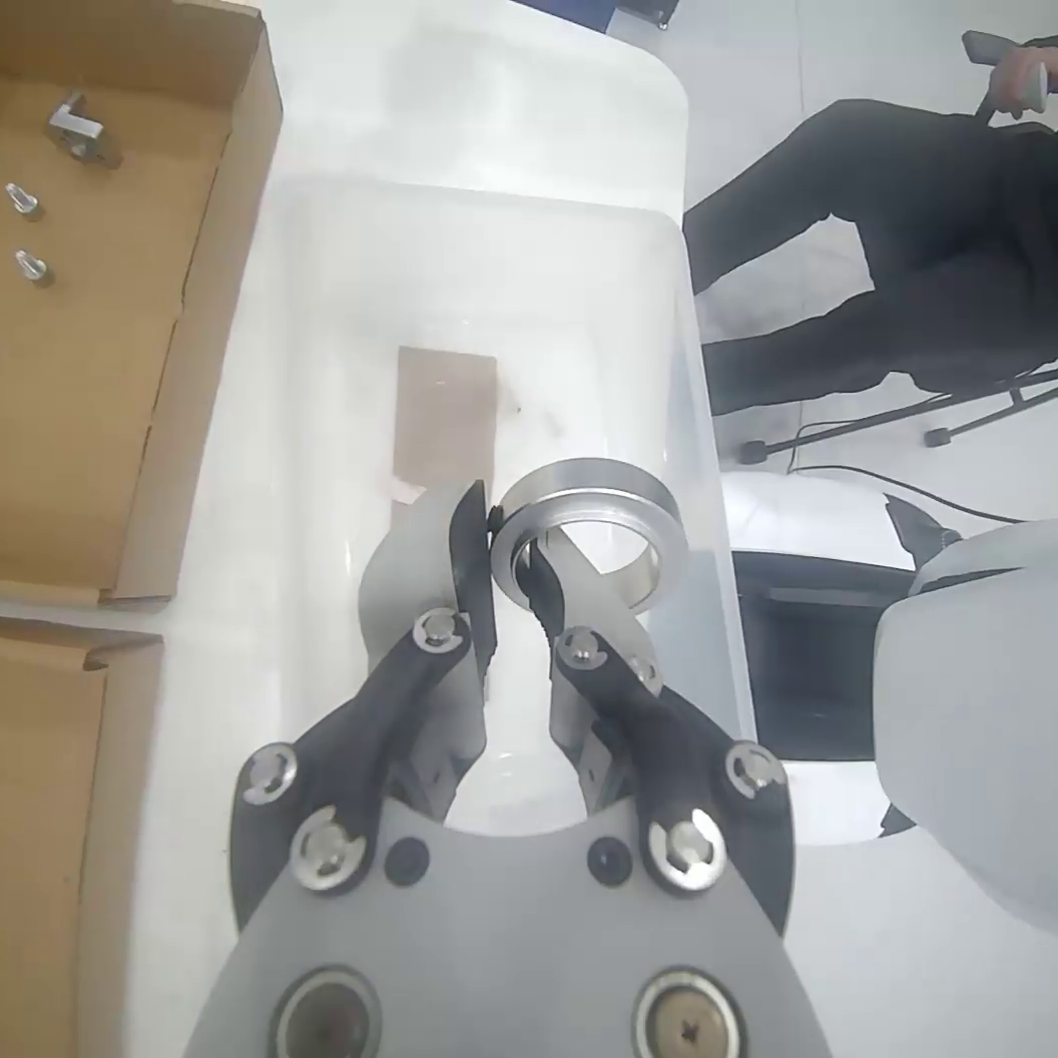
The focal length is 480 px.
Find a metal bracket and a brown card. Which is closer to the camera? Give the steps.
Metal bracket: at (80, 131), depth: about 24.1 cm
Brown card: at (445, 413), depth: about 29.6 cm
Compare the depths: 24.1 < 29.6
Closer: metal bracket
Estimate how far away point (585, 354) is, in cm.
32.3
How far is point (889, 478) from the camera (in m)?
1.289
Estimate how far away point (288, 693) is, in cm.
25.8
